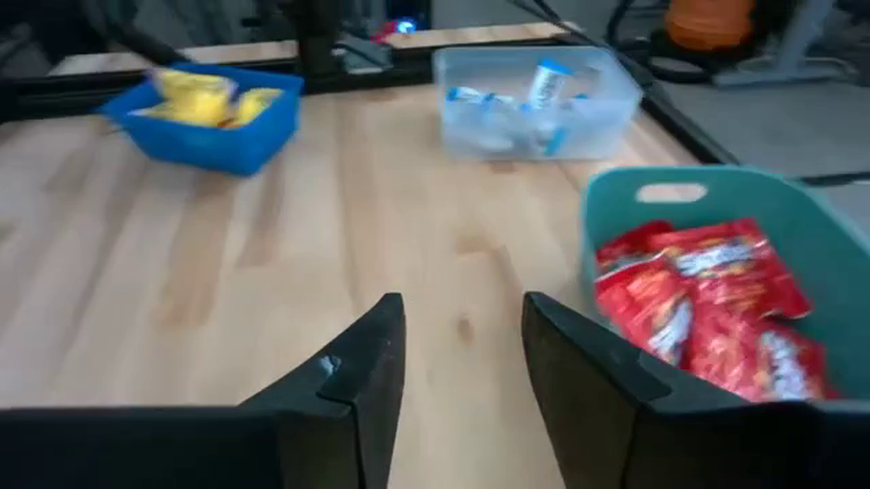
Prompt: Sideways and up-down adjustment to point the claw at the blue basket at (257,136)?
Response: Left 17.1 centimeters, up 0.4 centimeters

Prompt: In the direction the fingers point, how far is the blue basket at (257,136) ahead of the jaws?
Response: About 31.5 centimeters

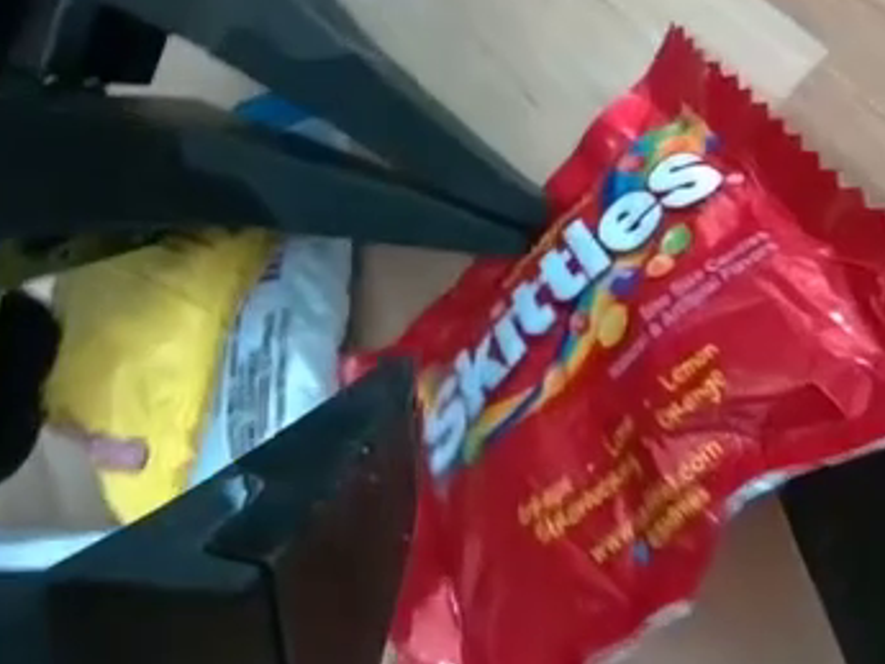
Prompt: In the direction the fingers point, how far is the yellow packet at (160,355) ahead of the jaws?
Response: About 2.6 centimeters

